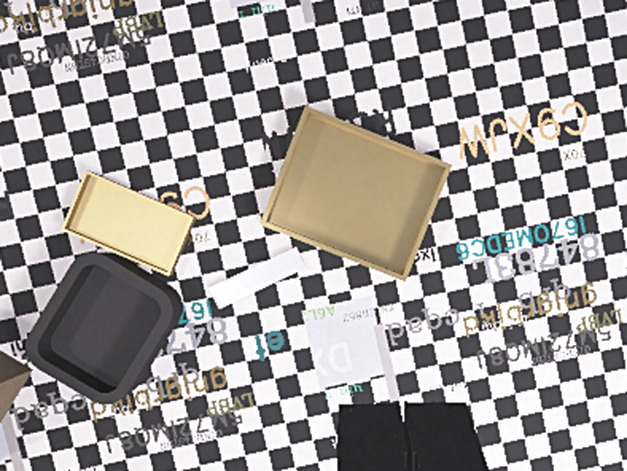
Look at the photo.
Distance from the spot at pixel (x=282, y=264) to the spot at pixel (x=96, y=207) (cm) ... 14.2
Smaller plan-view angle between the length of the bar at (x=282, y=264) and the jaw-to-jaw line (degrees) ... 24
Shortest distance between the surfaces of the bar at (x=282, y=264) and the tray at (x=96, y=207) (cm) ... 2.9
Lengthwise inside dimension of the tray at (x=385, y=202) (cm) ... 10.5
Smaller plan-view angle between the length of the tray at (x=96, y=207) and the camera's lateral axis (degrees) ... 24
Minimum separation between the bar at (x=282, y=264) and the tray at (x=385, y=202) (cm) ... 0.6
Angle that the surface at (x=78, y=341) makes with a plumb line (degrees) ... 90
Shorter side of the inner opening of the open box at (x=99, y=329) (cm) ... 6.3
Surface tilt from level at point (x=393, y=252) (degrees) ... 0
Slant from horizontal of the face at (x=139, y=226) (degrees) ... 0
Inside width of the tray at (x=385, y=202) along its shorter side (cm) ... 8.3
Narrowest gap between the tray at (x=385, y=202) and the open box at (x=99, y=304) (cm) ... 8.1
